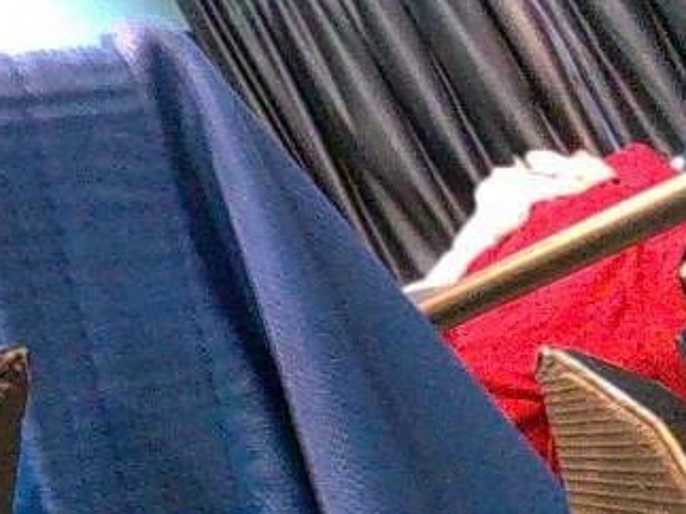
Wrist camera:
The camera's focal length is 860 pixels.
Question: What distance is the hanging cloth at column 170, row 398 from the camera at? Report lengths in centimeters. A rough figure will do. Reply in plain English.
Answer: I'd say 12 centimetres.

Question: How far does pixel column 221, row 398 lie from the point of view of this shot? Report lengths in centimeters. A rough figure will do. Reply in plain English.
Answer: The depth is 12 centimetres.

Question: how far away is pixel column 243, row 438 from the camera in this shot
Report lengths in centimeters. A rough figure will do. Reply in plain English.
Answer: Maybe 12 centimetres.

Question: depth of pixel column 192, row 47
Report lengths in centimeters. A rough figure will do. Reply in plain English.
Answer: Its depth is about 13 centimetres.

